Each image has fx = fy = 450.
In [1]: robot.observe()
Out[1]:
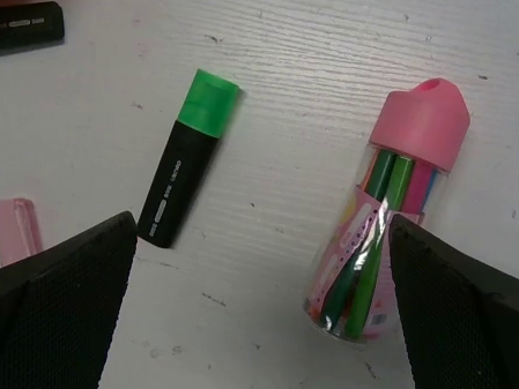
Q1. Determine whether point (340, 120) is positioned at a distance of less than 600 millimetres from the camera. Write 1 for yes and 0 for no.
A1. 1

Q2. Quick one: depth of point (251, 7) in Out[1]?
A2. 255 millimetres

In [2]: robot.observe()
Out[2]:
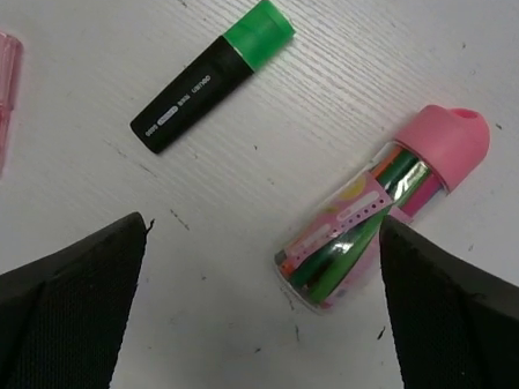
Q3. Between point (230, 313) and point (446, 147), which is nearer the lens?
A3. point (446, 147)

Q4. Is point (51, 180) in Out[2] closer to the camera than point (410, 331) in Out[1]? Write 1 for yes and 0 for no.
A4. 0

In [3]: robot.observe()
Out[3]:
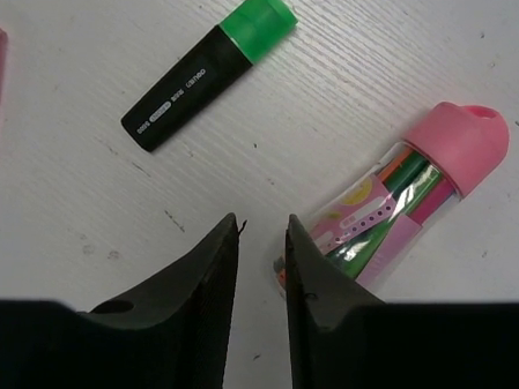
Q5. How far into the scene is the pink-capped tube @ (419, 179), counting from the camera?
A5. 209 millimetres

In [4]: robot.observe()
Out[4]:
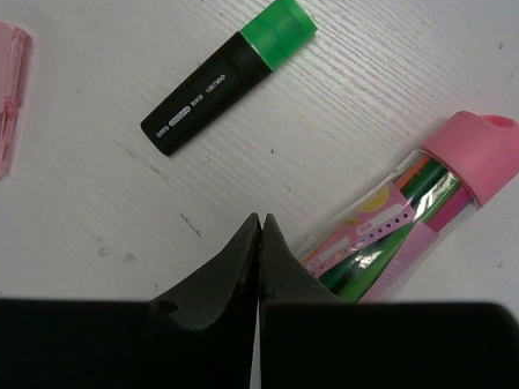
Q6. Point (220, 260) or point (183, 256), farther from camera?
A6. point (183, 256)

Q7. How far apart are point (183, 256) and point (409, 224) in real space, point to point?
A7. 126 millimetres

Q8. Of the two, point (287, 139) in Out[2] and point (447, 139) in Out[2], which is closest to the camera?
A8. point (447, 139) in Out[2]

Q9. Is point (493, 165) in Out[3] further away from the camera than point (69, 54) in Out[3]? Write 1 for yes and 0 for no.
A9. 0

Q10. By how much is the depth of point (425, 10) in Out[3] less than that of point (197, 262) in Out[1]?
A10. 46 millimetres

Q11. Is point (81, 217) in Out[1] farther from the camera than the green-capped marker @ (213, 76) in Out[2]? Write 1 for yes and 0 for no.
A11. 1

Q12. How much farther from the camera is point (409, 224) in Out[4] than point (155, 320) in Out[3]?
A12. 136 millimetres

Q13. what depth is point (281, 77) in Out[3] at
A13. 240 millimetres

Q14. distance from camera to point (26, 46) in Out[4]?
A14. 251 millimetres

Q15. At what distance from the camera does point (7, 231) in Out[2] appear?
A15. 275 millimetres

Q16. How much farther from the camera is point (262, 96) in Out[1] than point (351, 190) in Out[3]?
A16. 35 millimetres

